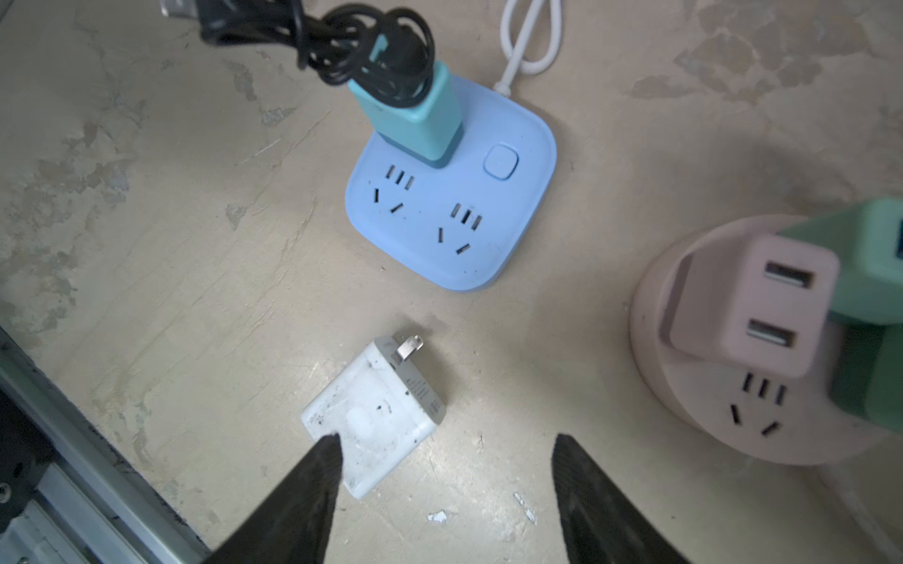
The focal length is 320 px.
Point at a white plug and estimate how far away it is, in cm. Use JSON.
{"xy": [381, 406], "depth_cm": 16.4}
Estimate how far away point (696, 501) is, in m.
0.164
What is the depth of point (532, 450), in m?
0.180
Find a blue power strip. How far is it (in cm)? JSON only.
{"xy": [447, 218], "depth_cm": 16.8}
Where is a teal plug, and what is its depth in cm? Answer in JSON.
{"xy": [424, 130], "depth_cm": 13.5}
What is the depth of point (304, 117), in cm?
22.3
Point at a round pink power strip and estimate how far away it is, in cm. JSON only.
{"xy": [772, 416], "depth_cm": 13.6}
